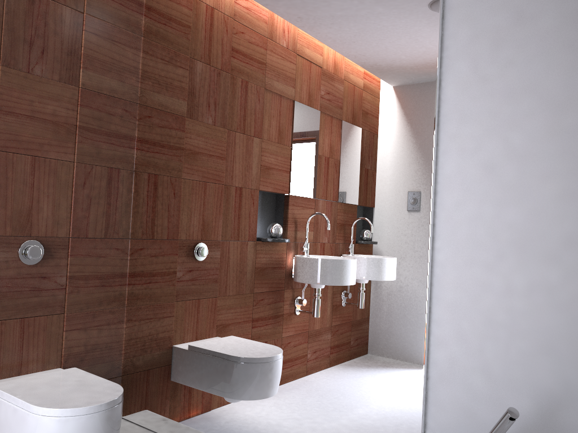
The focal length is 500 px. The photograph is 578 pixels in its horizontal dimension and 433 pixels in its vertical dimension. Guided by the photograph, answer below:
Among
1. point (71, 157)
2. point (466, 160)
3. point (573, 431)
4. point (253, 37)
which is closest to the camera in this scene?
point (573, 431)

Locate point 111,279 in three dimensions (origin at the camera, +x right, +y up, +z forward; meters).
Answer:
(-0.80, -0.28, 2.26)

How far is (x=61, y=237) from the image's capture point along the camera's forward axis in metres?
2.07

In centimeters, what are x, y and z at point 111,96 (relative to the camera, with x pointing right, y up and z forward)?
(-79, 54, 223)

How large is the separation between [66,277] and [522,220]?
1.75 meters

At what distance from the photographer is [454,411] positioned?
1436mm

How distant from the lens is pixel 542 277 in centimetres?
132

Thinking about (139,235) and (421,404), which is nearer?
(421,404)

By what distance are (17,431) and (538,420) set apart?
1.56 meters

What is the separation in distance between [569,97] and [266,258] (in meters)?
1.08

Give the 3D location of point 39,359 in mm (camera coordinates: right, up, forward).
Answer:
(-1000, -574, 2009)

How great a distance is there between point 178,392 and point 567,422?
1.44 meters

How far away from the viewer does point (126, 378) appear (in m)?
2.29

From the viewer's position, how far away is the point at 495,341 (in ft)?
4.53

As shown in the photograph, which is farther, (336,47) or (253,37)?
(253,37)

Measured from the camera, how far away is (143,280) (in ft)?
7.41

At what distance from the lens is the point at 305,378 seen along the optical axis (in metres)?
1.72

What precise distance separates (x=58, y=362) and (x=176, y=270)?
2.00 feet

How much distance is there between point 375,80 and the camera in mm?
1620

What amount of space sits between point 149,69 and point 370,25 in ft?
3.72

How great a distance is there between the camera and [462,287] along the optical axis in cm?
144

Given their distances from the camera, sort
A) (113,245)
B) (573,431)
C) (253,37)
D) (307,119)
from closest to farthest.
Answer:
(573,431) < (307,119) < (253,37) < (113,245)

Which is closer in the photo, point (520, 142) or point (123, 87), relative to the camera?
point (520, 142)
